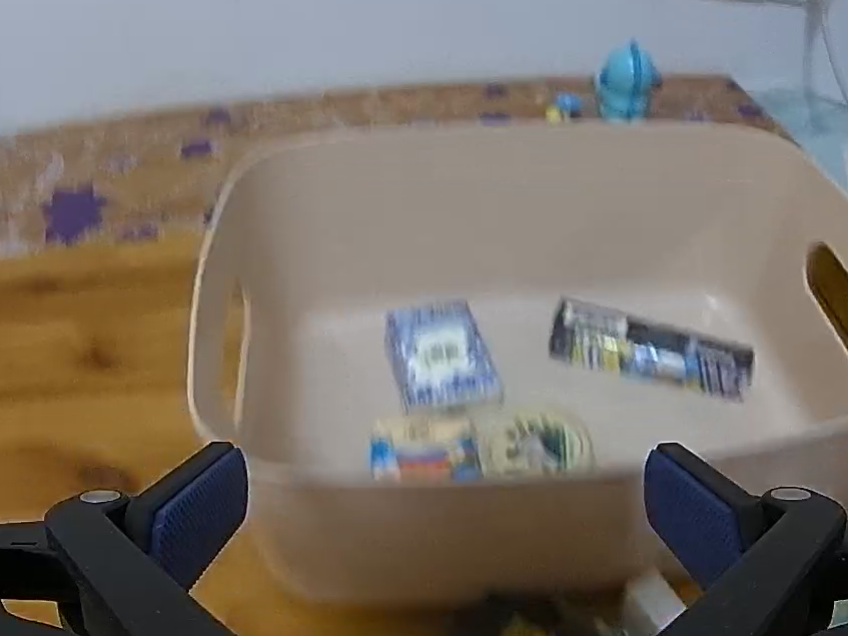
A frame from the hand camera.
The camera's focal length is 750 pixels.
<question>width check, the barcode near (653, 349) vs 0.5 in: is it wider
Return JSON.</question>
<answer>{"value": true}</answer>
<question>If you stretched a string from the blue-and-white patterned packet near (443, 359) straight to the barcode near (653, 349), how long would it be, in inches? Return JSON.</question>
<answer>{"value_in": 4.4}</answer>
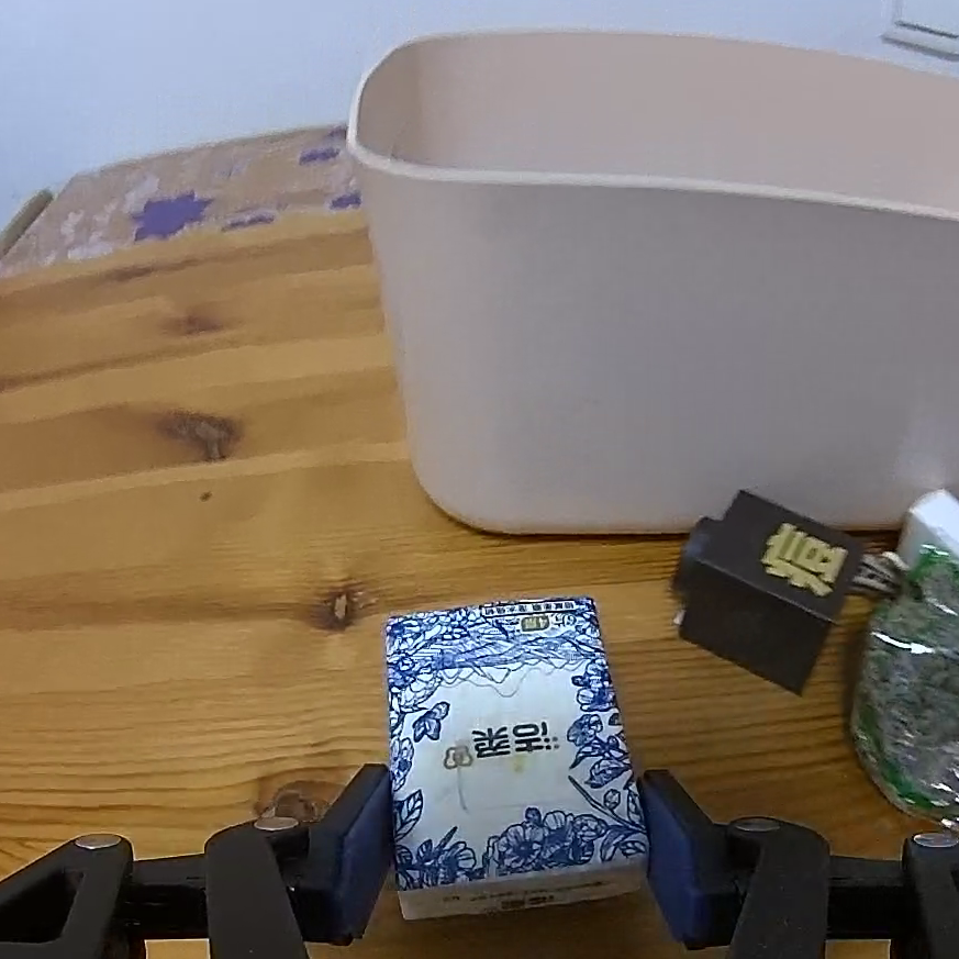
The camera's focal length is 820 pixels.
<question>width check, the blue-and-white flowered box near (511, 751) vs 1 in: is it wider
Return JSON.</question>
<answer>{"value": true}</answer>
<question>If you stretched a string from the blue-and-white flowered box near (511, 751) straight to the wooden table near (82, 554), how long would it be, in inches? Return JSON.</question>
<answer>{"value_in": 7.2}</answer>
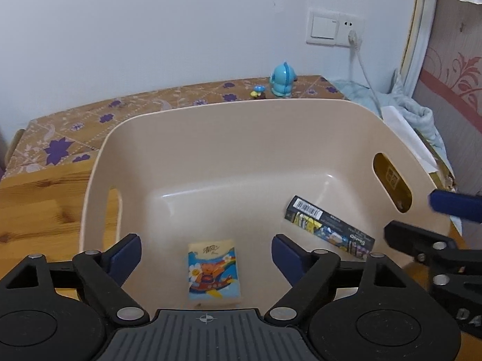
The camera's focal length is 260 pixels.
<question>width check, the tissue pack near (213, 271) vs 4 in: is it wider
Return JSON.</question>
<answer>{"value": false}</answer>
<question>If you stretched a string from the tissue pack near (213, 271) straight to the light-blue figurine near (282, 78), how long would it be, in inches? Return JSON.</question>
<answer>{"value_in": 15.6}</answer>
